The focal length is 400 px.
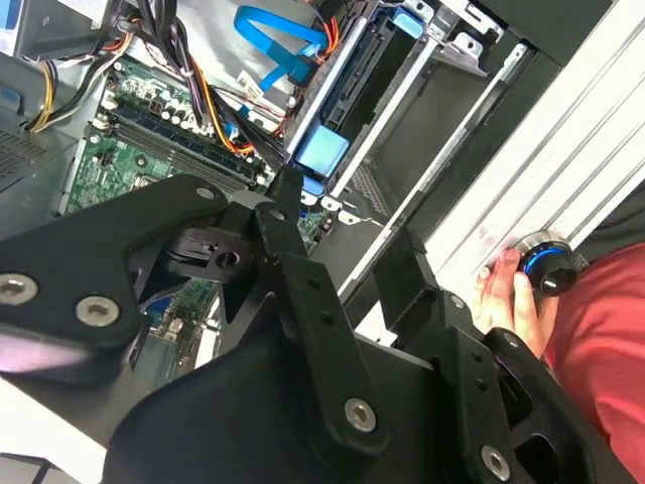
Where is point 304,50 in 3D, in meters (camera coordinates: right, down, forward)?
(-0.012, -0.143, 0.301)

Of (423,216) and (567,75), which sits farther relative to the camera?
(567,75)

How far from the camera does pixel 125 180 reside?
15.33 inches

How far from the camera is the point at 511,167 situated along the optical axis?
1.430ft

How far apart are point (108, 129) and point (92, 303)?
1.116 ft

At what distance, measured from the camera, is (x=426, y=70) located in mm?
368

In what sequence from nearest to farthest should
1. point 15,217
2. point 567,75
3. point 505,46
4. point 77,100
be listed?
1. point 505,46
2. point 15,217
3. point 77,100
4. point 567,75

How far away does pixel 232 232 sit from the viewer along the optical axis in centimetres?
10.9

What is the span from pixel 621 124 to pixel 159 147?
0.473 meters

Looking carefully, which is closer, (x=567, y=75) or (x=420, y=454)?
(x=420, y=454)

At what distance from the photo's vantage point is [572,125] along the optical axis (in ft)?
1.364

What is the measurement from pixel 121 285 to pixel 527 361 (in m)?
0.105

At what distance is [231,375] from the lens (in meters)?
0.069

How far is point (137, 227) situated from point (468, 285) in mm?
489

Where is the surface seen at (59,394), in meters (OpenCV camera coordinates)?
(-0.040, 0.024, 0.060)

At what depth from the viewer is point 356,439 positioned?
0.060 m

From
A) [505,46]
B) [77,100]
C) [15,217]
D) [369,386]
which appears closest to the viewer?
[369,386]

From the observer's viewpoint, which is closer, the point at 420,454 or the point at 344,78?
the point at 420,454

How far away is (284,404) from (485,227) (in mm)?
452

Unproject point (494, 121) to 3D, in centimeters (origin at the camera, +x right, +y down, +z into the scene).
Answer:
(9.9, -6.7, 22.6)

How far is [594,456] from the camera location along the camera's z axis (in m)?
0.087

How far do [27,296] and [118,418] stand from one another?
0.023 meters

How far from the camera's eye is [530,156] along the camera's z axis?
0.431 m
